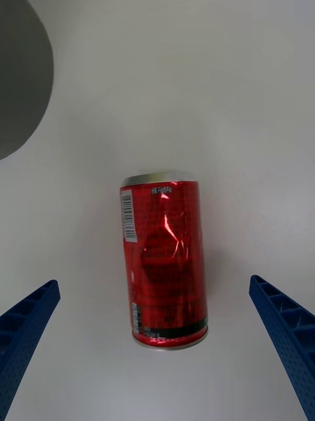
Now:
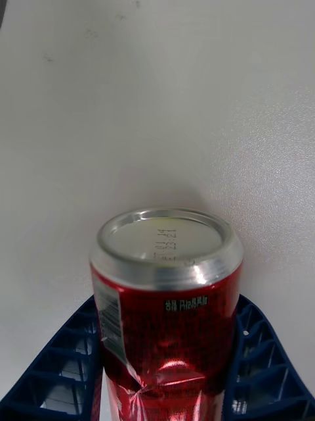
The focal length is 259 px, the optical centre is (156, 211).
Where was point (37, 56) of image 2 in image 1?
[60, 118]
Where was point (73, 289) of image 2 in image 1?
[85, 259]
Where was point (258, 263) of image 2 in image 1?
[202, 215]
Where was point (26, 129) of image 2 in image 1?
[54, 158]
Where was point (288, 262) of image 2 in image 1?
[219, 211]
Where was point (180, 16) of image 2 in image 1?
[131, 87]
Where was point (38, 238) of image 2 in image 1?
[61, 226]
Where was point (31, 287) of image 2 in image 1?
[57, 264]
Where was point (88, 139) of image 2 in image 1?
[90, 157]
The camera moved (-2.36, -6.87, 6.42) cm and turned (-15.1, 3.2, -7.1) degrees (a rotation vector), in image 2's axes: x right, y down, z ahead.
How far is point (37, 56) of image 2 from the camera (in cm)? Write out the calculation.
In image 1: (60, 118)
Lens distortion: small
Corrected for the turn = (60, 118) rotated by (15.1, -3.2, 7.1) degrees = (46, 12)
Shift in y = 12 − 56 = -44 px
Pixels from centre = 12 − 211 = -199 px
Depth = (focal length × move down − pixels from centre × move ahead) ÷ shift = (259 × (-6.87) − (-199) × 6.42) ÷ (-44) = (-1779.33 − (-1277.58)) ÷ (-44) = -501.75 ÷ (-44) = 11.4 cm
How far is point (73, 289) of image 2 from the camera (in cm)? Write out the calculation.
In image 1: (85, 259)
Lens distortion: small
Corrected for the turn = (85, 259) rotated by (15.1, -3.2, 7.1) degrees = (69, 180)
Shift in y = 180 − 289 = -109 px
Pixels from centre = 180 − 211 = -31 px
Depth = (focal length × move down − pixels from centre × move ahead) ÷ shift = (259 × (-6.87) − (-31) × 6.42) ÷ (-109) = (-1779.33 − (-199.02)) ÷ (-109) = -1580.31 ÷ (-109) = 14.5 cm
